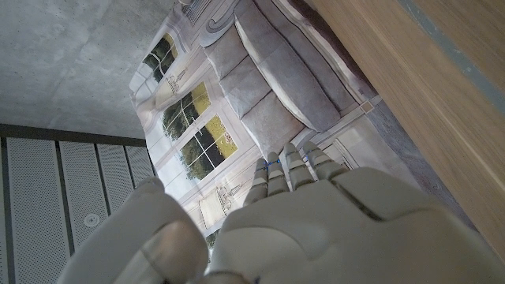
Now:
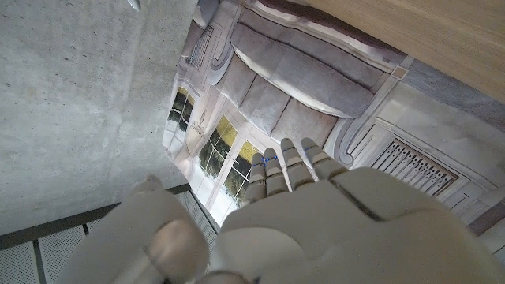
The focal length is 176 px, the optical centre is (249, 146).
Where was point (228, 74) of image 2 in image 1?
[221, 42]
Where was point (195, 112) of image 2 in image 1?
[175, 66]
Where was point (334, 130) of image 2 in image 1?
[298, 136]
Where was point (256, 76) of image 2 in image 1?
[246, 56]
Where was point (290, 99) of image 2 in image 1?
[270, 91]
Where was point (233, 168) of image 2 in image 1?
[195, 137]
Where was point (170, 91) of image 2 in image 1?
[154, 32]
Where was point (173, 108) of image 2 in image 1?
[153, 53]
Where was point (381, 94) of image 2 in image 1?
[346, 119]
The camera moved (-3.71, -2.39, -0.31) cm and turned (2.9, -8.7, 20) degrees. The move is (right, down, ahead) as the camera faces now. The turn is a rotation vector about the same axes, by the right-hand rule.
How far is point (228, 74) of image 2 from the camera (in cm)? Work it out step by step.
Same point in image 1: (221, 42)
Lens distortion: small, but non-square pixels can throw off triangulation
Estimated depth ≈ 77.2 cm
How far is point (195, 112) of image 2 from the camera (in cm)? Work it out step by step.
Same point in image 1: (175, 66)
Lens distortion: small, but non-square pixels can throw off triangulation
Estimated depth ≈ 91.6 cm
